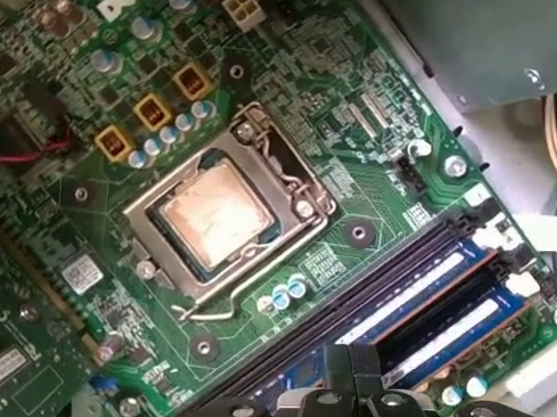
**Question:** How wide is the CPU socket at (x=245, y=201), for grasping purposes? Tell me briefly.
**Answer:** 6.7 centimeters

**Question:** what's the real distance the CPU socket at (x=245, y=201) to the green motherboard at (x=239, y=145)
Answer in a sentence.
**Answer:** The distance is about 2.0 centimeters.

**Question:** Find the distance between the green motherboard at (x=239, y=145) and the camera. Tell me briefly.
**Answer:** Somewhere near 19.1 centimeters.

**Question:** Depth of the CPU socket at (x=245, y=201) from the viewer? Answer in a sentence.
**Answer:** The camera is 19.3 centimeters from the CPU socket at (x=245, y=201).

